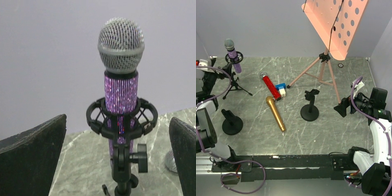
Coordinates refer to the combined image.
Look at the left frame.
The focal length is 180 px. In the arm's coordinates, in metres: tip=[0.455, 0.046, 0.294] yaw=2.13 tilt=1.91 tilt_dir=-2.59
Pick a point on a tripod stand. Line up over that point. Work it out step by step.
Tripod stand: pixel (120, 164)
Where the gripper would land: (119, 155)
Error right in the image ≈ 0.001 m
Error up in the image ≈ -0.006 m
Image right, in the arm's axes = (cos(yaw), sin(yaw)) = (cos(2.13), sin(2.13)) = (-0.531, 0.848)
Image up, in the arm's axes = (-sin(yaw), cos(yaw)) = (-0.848, -0.531)
Move = error right × image right + error up × image up = 0.001 × (-0.531, 0.848) + (-0.006) × (-0.848, -0.531) = (0.005, 0.004) m
Goal = tip + move = (0.455, 0.046) + (0.005, 0.004) = (0.460, 0.050) m
Distance to move = √(0.005² + 0.004²) = 0.006 m
Already lined up (within 0.02 m)? 0.006 < 0.02, so yes
